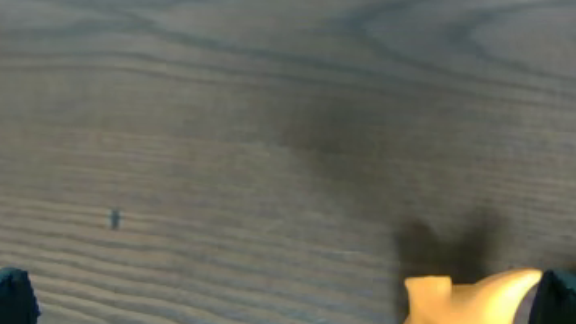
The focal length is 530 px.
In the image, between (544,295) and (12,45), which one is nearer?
(544,295)

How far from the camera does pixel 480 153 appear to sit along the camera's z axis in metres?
0.38

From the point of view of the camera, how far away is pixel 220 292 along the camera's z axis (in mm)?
369

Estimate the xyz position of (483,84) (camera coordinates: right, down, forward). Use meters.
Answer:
(0.148, -0.059, 0.397)

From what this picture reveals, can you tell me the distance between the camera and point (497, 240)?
36.0 centimetres

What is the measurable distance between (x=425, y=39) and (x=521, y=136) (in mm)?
104

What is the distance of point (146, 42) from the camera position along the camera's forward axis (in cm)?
44.4

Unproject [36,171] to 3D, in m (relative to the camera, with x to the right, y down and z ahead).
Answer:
(-0.202, 0.007, 0.415)

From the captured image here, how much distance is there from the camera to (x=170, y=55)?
1.435 ft

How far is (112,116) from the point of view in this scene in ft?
1.39

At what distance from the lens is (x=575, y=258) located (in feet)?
1.15

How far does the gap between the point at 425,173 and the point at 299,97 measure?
11.1 cm

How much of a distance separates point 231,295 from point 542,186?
22.7 centimetres

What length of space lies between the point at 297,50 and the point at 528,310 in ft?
0.81

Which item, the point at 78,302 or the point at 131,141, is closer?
the point at 78,302

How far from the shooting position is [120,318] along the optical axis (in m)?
0.37

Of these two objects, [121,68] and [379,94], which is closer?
[379,94]

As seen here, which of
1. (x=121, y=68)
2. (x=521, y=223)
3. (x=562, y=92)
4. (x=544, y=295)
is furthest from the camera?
(x=121, y=68)

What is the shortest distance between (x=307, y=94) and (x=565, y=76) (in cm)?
19.3

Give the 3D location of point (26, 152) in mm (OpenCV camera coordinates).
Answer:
(-214, -8, 423)

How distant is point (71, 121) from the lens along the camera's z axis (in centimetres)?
42.7

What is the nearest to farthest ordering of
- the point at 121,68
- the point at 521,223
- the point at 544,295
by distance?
the point at 544,295, the point at 521,223, the point at 121,68

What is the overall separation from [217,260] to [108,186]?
10.5 cm
